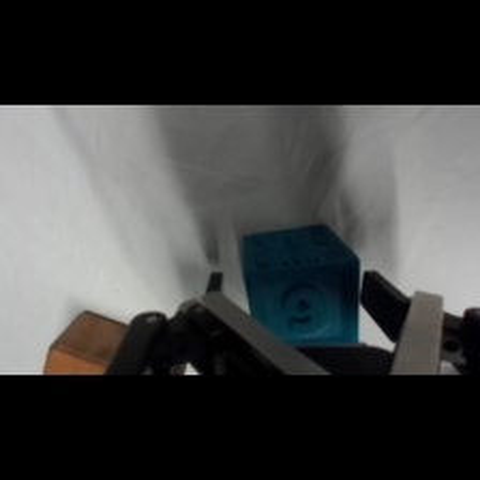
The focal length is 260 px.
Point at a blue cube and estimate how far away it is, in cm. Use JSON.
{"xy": [298, 288], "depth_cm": 13.2}
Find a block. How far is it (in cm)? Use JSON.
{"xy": [78, 346], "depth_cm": 16.9}
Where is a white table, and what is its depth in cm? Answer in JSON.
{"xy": [97, 204], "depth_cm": 16.5}
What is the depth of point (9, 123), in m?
0.15
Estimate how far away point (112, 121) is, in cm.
14.8
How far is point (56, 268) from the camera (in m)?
0.18
